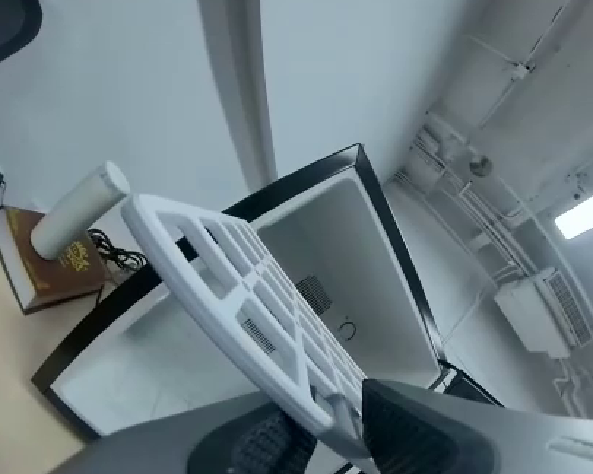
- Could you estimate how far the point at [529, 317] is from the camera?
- The point at [529, 317] sits about 125.6 centimeters away.
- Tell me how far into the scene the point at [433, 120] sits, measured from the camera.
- I'd estimate 160.0 centimeters.
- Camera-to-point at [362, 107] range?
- Looks like 118.9 centimeters.
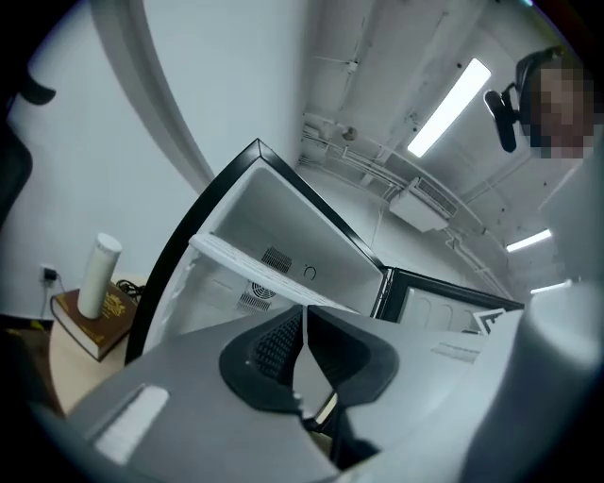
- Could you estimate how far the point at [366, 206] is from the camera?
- The point at [366, 206] sits about 218.8 centimeters away.
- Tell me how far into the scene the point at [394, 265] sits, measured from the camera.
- I'd estimate 201.5 centimeters.
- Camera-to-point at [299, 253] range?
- Looks like 43.1 centimeters.
